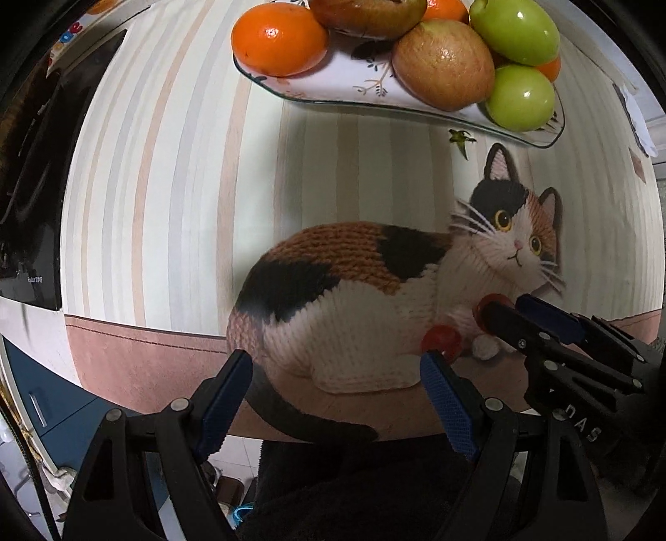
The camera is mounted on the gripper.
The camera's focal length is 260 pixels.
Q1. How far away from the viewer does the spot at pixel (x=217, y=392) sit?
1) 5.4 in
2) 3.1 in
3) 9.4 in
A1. 2

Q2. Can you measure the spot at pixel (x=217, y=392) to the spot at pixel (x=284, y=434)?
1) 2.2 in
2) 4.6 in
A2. 2

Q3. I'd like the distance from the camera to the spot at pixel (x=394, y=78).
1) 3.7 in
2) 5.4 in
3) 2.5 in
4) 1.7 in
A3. 2

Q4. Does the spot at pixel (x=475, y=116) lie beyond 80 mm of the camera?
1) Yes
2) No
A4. 1

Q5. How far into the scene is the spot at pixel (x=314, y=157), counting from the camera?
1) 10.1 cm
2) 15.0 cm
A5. 2

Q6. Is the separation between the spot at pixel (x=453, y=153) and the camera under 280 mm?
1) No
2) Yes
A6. 2

